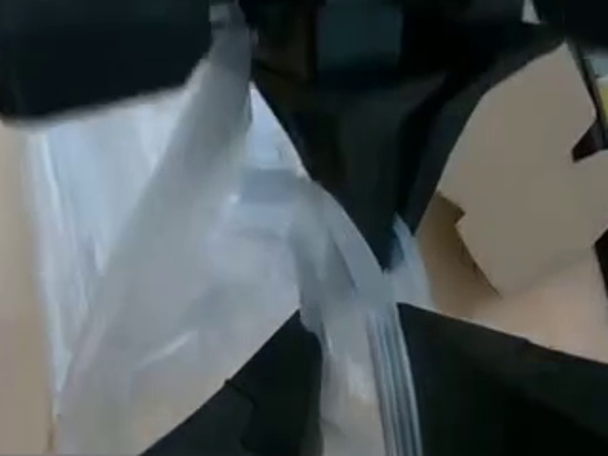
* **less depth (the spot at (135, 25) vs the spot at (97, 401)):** The spot at (135, 25).
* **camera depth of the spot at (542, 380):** 0.065 m.
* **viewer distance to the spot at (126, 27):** 0.089 m.
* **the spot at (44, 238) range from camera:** 0.259 m.
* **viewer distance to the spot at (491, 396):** 0.069 m.
